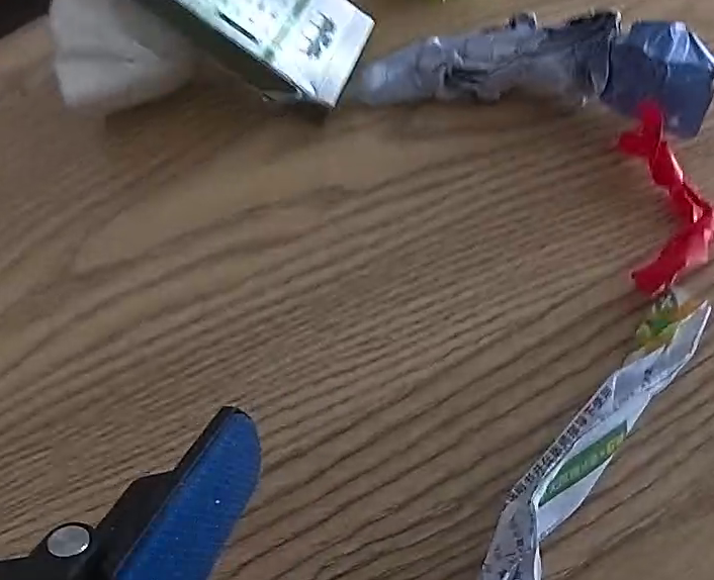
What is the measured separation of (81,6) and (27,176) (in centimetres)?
8.0

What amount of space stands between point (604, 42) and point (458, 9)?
94 mm

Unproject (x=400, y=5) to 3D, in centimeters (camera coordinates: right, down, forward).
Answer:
(1.6, -12.9, 26.3)

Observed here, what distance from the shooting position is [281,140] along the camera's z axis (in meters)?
0.23

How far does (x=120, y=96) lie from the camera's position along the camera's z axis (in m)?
0.22

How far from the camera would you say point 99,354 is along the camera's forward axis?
0.625ft

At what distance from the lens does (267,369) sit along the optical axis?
179 mm

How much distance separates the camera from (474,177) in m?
0.20

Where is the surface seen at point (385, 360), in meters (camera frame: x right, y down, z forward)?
(0.008, 0.020, 0.175)

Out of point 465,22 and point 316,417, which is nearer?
point 316,417

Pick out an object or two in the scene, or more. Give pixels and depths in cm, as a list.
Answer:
- red scrap (682,199): 17.9 cm
- twisted white wrapper (570,494): 13.0 cm

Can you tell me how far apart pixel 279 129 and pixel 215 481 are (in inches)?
6.24

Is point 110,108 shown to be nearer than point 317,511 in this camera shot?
No

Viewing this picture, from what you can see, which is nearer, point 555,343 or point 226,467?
point 226,467

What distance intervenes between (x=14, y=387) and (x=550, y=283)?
0.592 feet

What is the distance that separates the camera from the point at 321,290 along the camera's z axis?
0.624 feet

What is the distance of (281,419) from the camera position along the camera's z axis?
17.1 cm

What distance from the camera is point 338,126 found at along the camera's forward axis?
0.23 m
